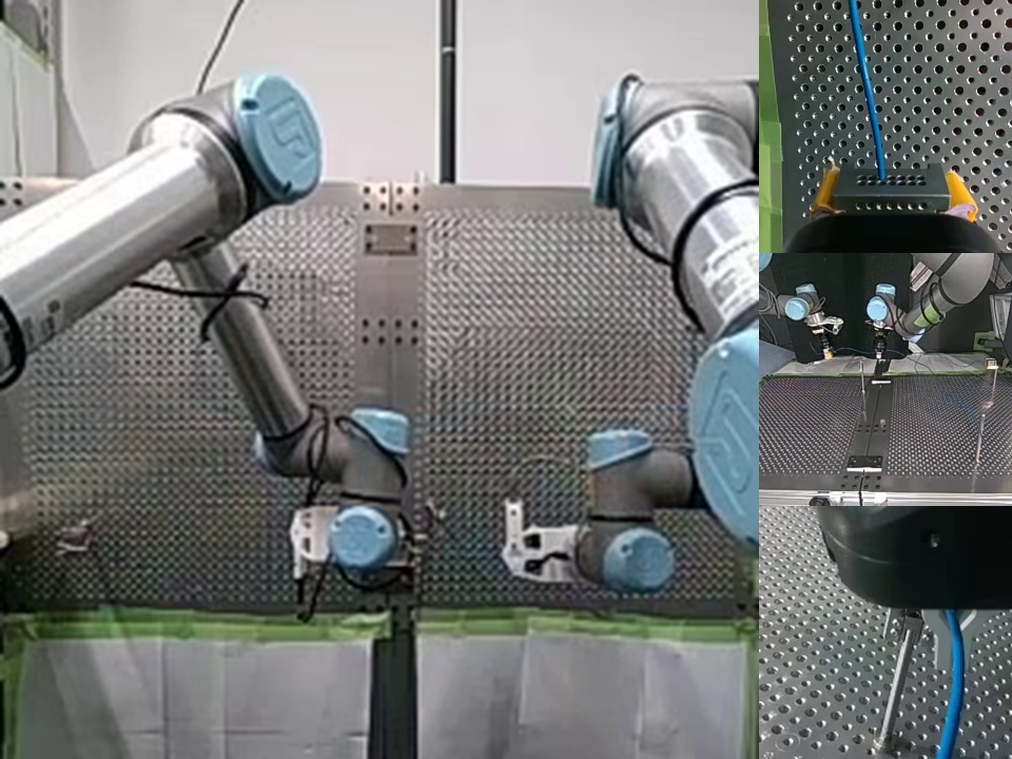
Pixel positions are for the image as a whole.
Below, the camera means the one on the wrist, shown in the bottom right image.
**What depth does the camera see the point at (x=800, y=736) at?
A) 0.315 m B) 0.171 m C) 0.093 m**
A) 0.315 m

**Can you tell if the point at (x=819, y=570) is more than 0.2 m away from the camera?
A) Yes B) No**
A) Yes

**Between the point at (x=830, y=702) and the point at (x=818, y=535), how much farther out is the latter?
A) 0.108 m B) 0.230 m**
B) 0.230 m

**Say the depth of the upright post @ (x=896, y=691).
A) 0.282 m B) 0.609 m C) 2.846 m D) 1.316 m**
A) 0.282 m

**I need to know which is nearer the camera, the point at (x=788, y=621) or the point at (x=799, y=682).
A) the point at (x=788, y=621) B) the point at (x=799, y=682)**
B) the point at (x=799, y=682)

